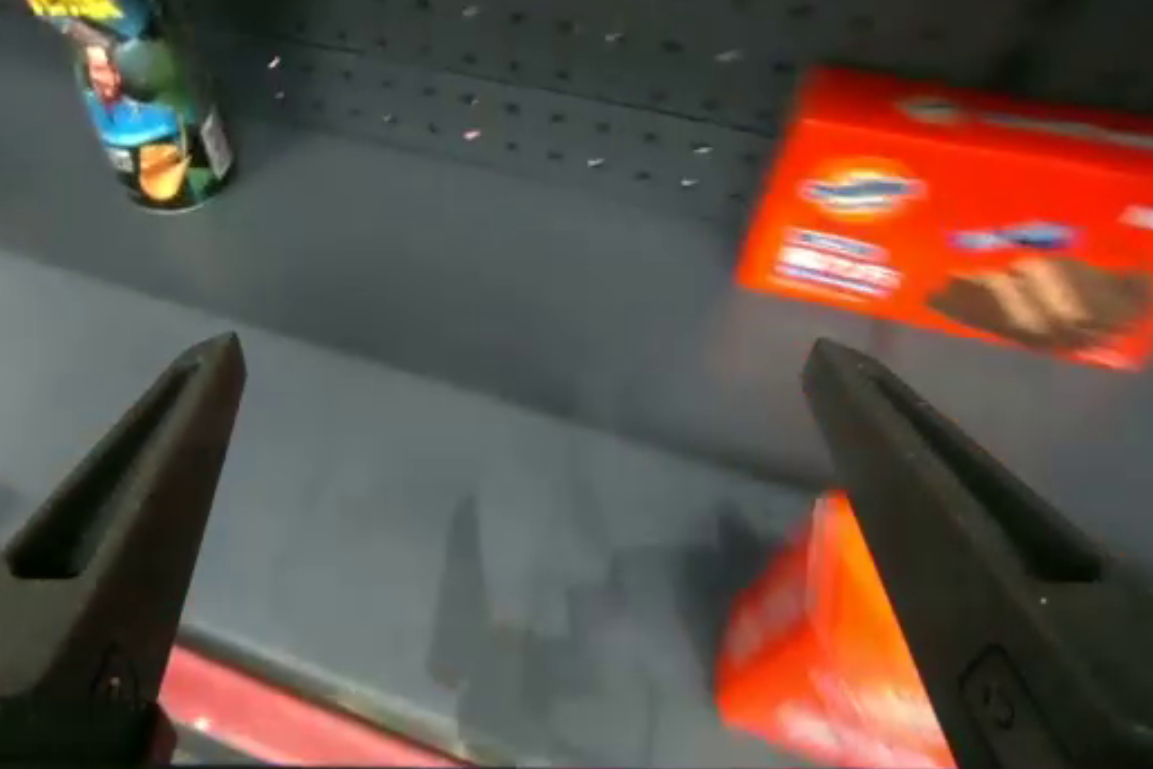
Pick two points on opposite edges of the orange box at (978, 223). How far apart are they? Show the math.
True span ≈ 11.5 cm
Edge pixels: (960, 334), (999, 98)
Apparent span = √((999 − 960)² + (334 − 98)²) = 239 px
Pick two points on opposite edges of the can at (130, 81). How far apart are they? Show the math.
True span ≈ 5.7 cm
Edge pixels: (86, 104), (184, 54)
Apparent span = √((184 − 86)² + (104 − 54)²) = 110 px
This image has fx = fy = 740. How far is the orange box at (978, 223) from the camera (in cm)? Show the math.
Distance from the camera = focal length × true span ÷ apparent span = 740 × 11.5 ÷ 239 = 35.6 cm
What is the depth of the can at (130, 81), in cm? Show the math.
Distance from the camera = focal length × true span ÷ apparent span = 740 × 5.7 ÷ 110 = 38.3 cm
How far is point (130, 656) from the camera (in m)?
0.08
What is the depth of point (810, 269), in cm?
38.1
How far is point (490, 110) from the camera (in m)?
0.43
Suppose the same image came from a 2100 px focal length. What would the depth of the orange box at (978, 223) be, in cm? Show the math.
Distance from the camera = focal length × true span ÷ apparent span = 2100 × 11.5 ÷ 239 = 101.0 cm
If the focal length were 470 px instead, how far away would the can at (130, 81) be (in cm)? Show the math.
Distance from the camera = focal length × true span ÷ apparent span = 470 × 5.7 ÷ 110 = 24.4 cm
